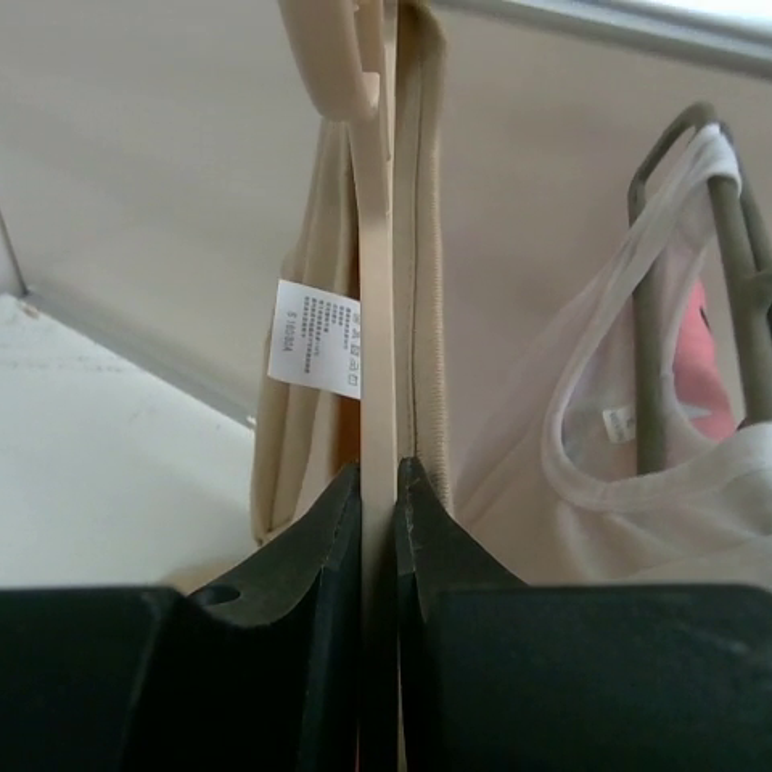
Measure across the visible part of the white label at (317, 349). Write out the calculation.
Actual size ≈ 2.4 cm
Opposite edges: (312, 388), (326, 291)
Size in the image = √((326 − 312)² + (388 − 291)²) = 98 px
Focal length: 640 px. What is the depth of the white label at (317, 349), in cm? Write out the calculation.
Depth = focal length × actual size ÷ size in the image = 640 × 2.4 ÷ 98 = 15.7 cm
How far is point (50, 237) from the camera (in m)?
0.79
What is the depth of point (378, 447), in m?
0.13
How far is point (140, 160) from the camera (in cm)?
62.9
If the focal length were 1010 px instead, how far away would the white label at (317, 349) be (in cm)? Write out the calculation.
Depth = focal length × actual size ÷ size in the image = 1010 × 2.4 ÷ 98 = 24.7 cm
